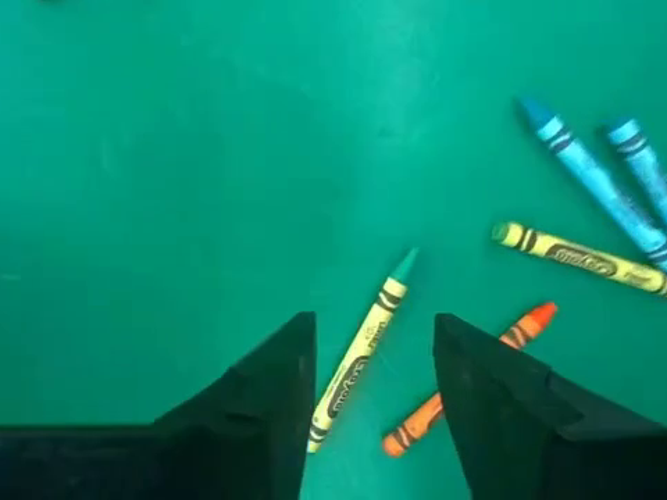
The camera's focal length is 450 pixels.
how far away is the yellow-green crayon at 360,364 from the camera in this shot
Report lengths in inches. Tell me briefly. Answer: 7 in, roughly.
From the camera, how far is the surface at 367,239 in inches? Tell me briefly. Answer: Depth: 7 in.
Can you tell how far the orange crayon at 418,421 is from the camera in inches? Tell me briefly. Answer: About 7 in.
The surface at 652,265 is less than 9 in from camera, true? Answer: yep
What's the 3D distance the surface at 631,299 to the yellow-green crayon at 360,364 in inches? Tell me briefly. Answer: About 4 in, straight-line.
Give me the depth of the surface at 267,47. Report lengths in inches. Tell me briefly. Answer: 6 in from the camera.
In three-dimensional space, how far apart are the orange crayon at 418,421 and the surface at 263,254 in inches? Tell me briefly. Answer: Estimated: 4 in.
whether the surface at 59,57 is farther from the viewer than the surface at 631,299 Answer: nope
